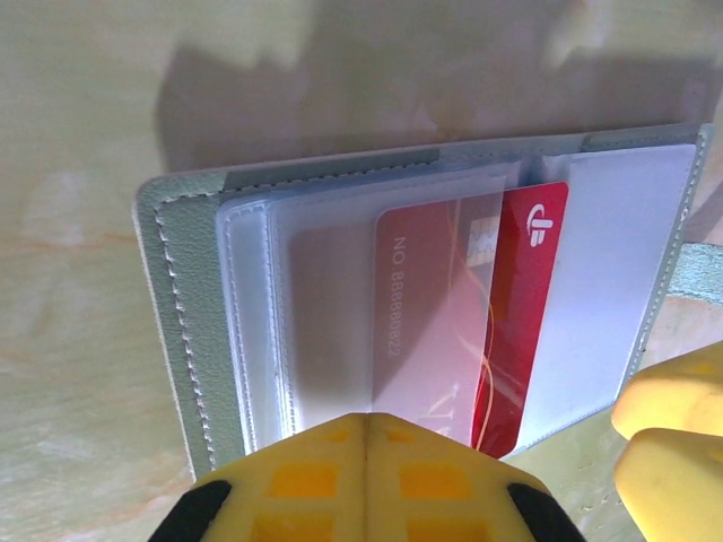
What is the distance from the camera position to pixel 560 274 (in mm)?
121

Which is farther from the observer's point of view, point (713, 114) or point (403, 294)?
point (713, 114)

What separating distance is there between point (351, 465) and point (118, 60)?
0.227ft

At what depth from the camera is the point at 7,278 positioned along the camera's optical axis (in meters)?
0.066

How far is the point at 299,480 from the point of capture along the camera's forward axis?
0.066 meters

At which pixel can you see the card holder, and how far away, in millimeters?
[181, 294], 75 millimeters

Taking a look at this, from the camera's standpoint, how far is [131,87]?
0.064 meters

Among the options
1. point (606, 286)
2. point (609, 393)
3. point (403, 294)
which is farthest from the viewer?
point (609, 393)

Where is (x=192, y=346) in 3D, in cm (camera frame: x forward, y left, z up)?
(8.0, 3.1, -1.4)

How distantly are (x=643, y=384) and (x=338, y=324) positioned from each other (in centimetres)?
6.7

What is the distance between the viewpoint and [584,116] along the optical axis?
11.2cm

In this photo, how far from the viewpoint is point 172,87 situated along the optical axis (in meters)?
0.067

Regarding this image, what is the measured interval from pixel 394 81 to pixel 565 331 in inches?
3.60

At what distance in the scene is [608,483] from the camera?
8.56 inches

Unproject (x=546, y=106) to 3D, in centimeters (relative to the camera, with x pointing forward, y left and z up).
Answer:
(10.4, -4.4, 3.9)

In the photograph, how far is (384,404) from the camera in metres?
0.101

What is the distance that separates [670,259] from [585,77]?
3.11 inches

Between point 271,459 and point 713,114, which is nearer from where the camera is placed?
point 271,459
